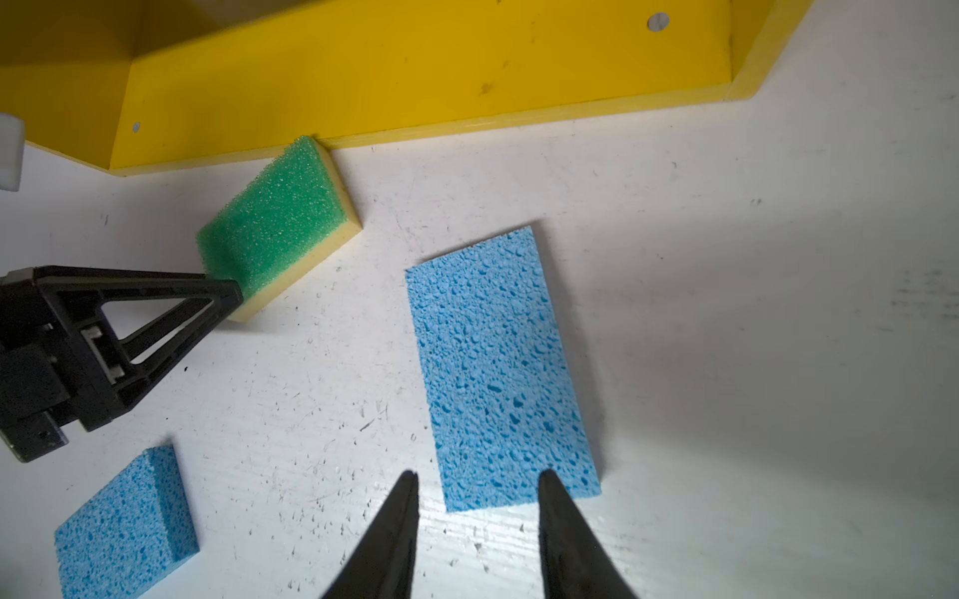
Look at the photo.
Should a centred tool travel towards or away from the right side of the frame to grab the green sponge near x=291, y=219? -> Away from.
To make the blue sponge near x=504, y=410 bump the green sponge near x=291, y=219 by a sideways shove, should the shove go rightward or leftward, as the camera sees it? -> Leftward.
